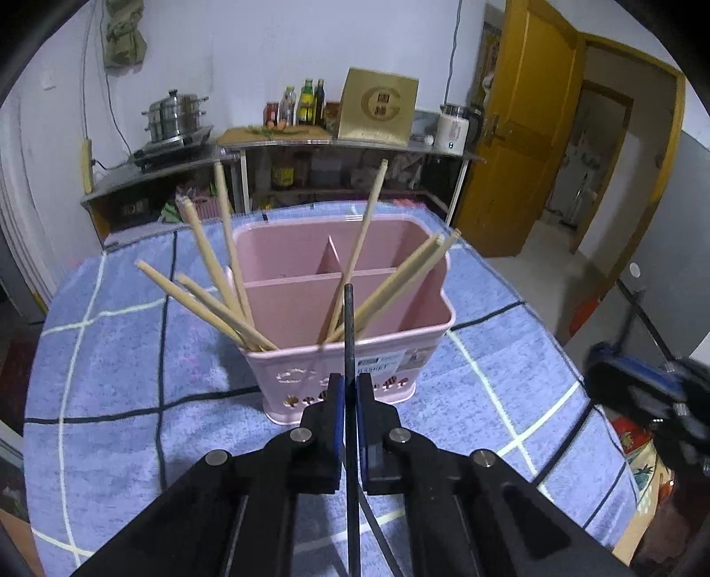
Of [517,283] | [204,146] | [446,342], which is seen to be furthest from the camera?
[517,283]

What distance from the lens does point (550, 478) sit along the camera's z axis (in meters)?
0.192

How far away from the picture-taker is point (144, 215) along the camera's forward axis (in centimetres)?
90.4

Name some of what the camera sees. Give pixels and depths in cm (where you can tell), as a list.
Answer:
- pink divided utensil caddy [355, 351]
- yellow door [524, 146]: 114.1 cm
- blue checked tablecloth [133, 377]: 22.1 cm
- black chopstick [348, 320]

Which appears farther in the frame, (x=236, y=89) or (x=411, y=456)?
(x=236, y=89)

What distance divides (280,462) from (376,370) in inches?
5.40

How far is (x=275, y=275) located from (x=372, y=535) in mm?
230

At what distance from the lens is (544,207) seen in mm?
2566

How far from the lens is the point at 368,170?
1342 mm

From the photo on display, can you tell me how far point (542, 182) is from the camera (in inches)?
54.53

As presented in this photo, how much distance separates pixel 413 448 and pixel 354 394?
0.151 ft

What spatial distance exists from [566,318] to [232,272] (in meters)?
2.024

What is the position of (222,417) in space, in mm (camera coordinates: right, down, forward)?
(-118, 97, 215)

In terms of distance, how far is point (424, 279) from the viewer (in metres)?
0.209

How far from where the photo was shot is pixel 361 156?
1.290 m

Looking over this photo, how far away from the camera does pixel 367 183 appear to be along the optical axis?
1372 mm

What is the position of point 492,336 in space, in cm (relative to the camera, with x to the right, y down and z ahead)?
(18.1, 3.3, 31.9)

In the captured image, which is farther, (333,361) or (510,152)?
(510,152)
